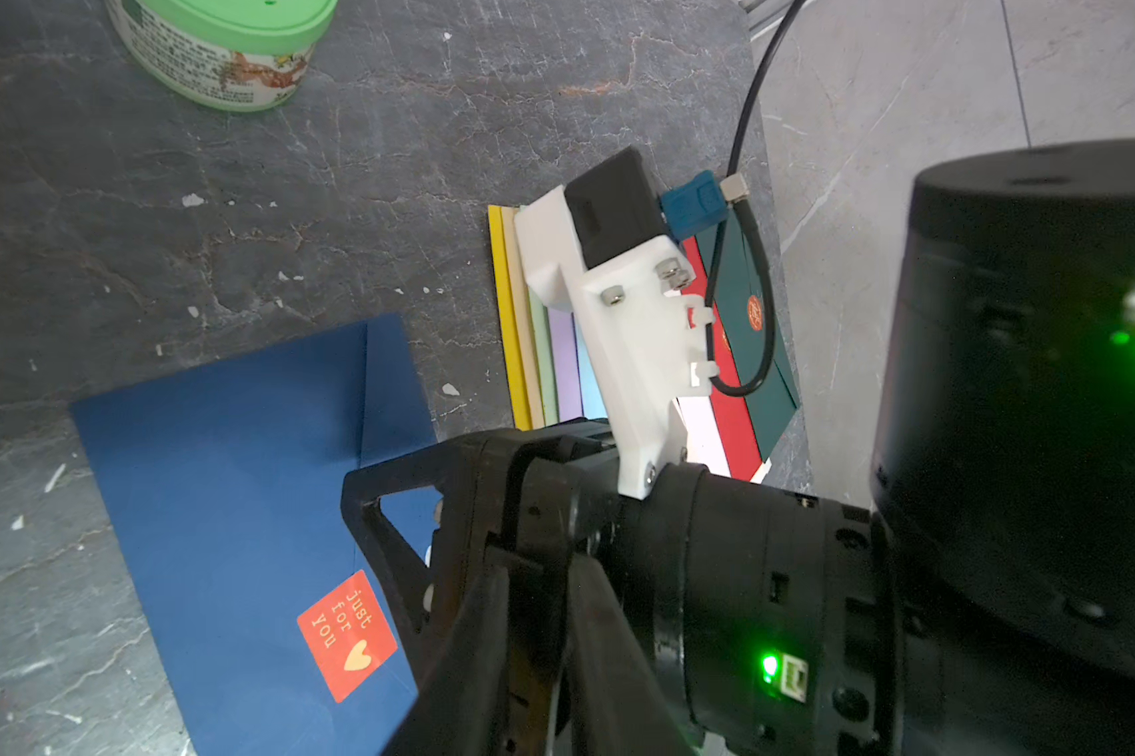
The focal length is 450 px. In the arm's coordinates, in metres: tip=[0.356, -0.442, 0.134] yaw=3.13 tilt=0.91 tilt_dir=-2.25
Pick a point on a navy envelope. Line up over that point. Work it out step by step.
Navy envelope: at (224, 449)
Spot straight below the gripper: (537, 591)
Offset right in the image ≈ -0.050 m
Offset up in the image ≈ 0.026 m
Image right, in the arm's axes = (cos(yaw), sin(yaw)) = (cos(3.13), sin(3.13)) = (-1.000, 0.012)
Image up, in the arm's axes = (-sin(yaw), cos(yaw)) = (-0.012, -1.000)
Move = offset right × image right + offset up × image up = -0.050 × (-1.000, 0.012) + 0.026 × (-0.012, -1.000) = (0.050, -0.027) m
Goal = tip + move = (0.356, -0.442) + (0.050, -0.027) = (0.406, -0.469) m
Length of the move = √(0.050² + (-0.027)²) = 0.057 m
Lined up already (within 0.02 m)? 0.057 ≥ 0.02, so no
